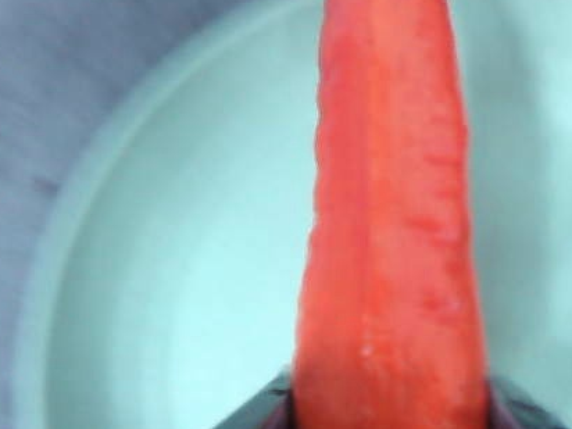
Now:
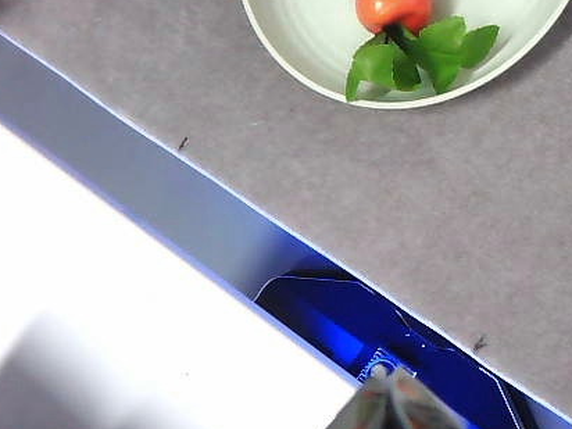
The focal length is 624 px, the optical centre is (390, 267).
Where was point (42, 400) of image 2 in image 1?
out of view
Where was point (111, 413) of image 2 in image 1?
out of view
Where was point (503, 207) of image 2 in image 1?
out of view
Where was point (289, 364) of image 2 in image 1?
out of view
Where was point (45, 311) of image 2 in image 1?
out of view
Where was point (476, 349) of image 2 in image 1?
out of view
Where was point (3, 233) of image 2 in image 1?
out of view
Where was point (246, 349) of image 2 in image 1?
out of view
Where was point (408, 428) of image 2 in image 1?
on the gripper
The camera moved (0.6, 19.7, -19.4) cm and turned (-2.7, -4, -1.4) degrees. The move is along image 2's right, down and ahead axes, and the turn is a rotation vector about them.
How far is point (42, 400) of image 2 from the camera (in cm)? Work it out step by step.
Match in image 1: out of view, so can't triangulate
Depth by eye ≈ 39.8 cm
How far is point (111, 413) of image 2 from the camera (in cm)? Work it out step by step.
Match in image 1: out of view, so can't triangulate
Depth by eye ≈ 38.6 cm
